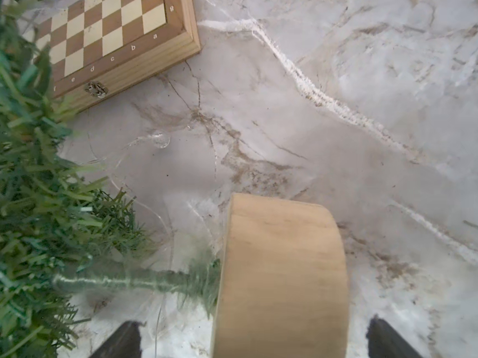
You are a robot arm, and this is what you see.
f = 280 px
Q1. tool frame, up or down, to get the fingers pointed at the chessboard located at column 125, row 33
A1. up

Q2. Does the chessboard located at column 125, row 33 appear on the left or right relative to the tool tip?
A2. left

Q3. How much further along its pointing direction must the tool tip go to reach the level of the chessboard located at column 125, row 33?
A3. 25.4 centimeters

